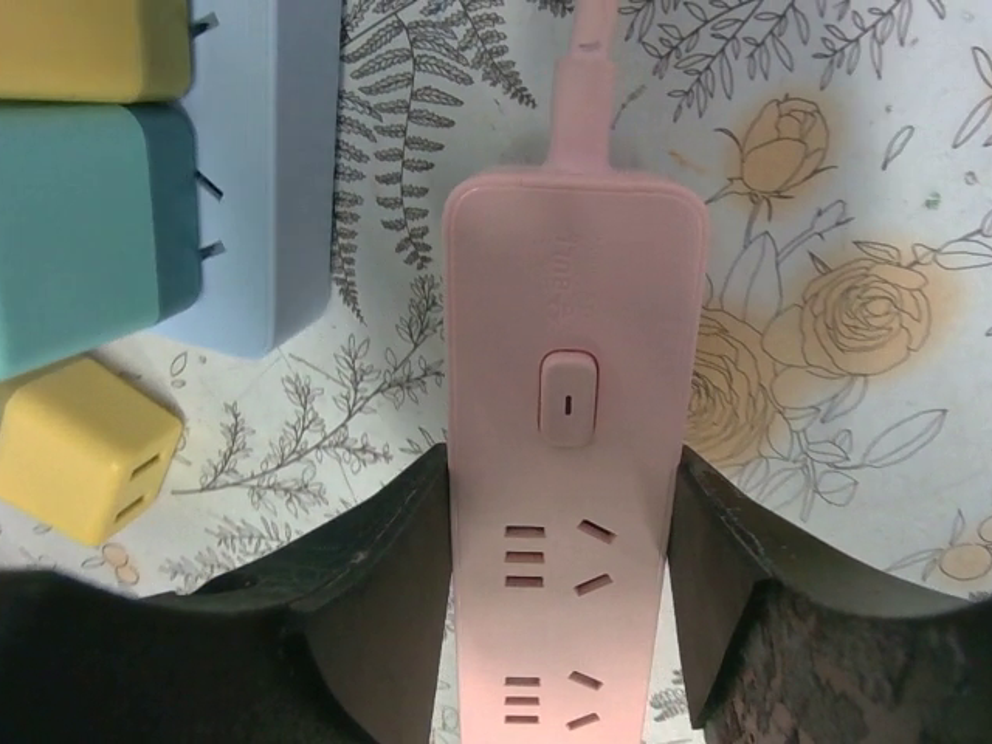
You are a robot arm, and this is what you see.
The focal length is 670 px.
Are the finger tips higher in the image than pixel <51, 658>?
yes

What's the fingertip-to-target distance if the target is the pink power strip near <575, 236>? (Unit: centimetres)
5.9 cm

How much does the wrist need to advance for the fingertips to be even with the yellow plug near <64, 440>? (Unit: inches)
0.6 in

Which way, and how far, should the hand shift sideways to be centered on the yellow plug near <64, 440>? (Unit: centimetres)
left 12.7 cm

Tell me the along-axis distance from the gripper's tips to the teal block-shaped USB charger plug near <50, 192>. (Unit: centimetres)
0.5 cm

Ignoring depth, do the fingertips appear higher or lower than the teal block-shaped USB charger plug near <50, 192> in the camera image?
lower

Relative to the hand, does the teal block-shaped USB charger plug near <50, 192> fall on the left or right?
left

